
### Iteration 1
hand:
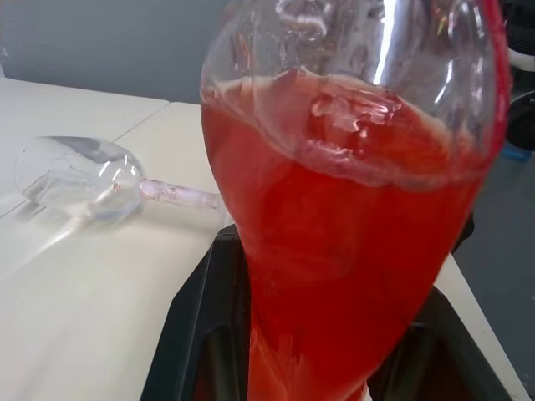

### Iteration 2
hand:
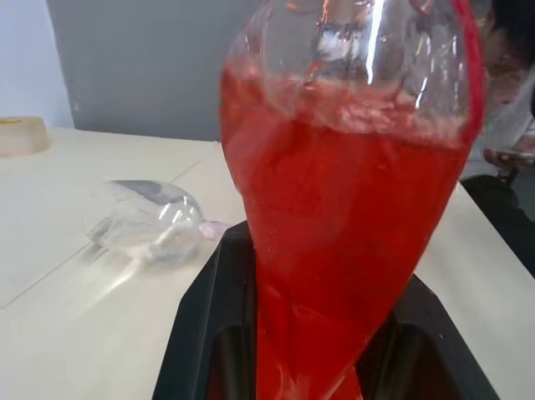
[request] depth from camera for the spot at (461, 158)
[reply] Approximately 6.4 centimeters.
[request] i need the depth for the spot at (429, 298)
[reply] Maybe 6.6 centimeters.
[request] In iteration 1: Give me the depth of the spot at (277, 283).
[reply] It's about 6.6 centimeters away.
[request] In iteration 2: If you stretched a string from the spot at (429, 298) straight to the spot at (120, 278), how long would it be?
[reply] About 25.3 centimeters apart.
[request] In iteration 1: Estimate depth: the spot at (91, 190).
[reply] The spot at (91, 190) sits about 26.4 centimeters away.
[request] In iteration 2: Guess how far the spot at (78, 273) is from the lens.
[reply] Its depth is about 26.8 centimeters.
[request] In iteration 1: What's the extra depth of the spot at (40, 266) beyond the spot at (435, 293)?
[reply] 16.4 centimeters more distance.
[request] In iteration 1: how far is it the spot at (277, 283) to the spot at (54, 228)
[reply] ~26.9 centimeters
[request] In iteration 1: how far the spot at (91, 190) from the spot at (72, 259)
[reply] approx 5.7 centimeters
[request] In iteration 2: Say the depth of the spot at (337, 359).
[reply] 6.4 centimeters or so.
